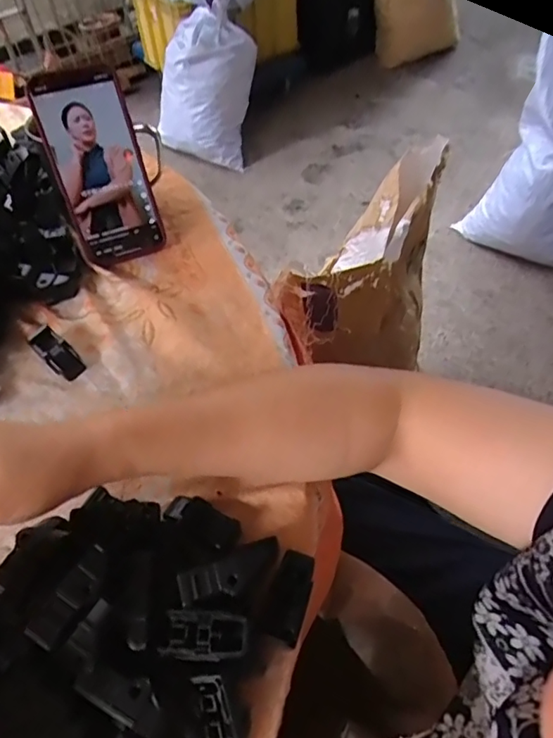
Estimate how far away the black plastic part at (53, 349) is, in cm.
41.4
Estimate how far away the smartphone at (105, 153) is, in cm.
45.7
